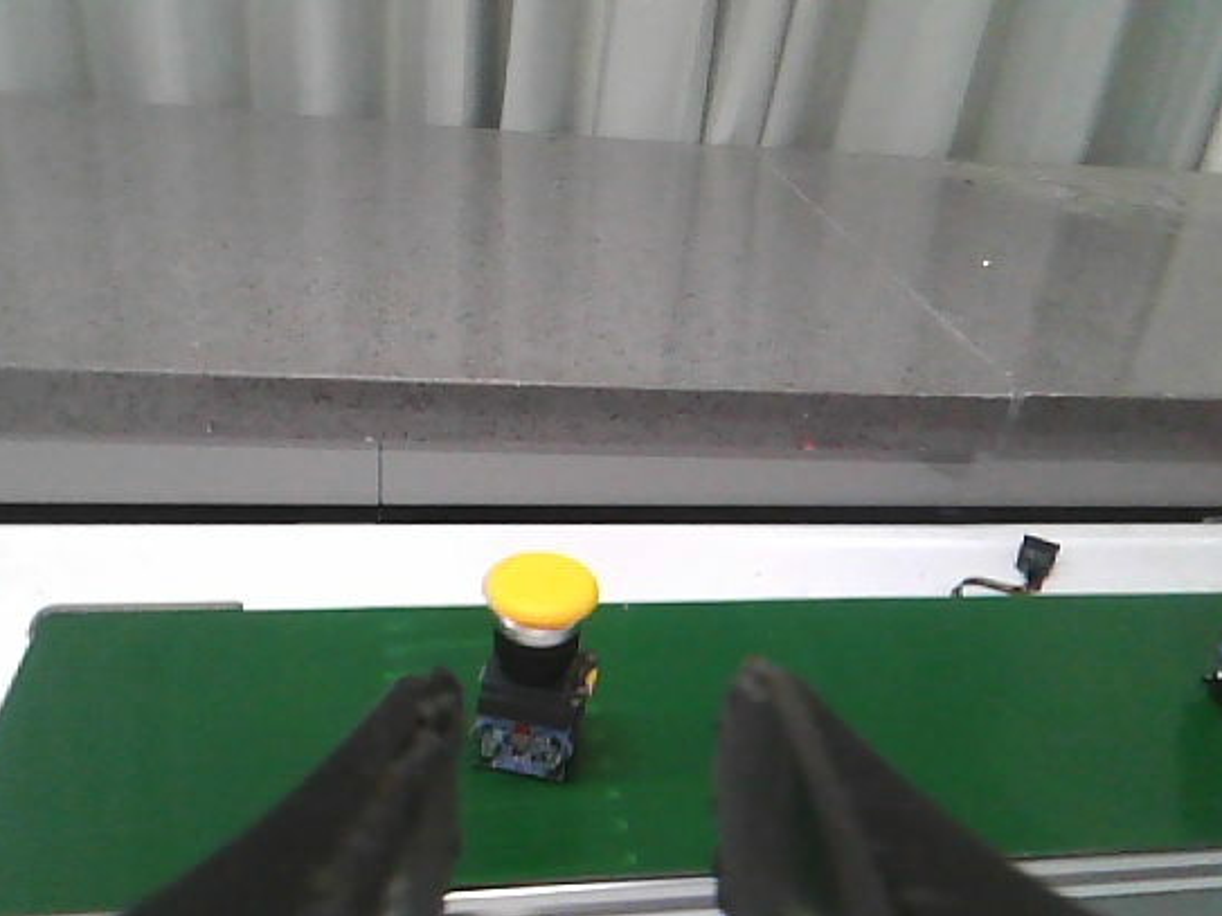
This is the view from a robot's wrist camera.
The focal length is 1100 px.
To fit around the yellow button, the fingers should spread 38 mm.
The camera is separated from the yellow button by 369 mm.
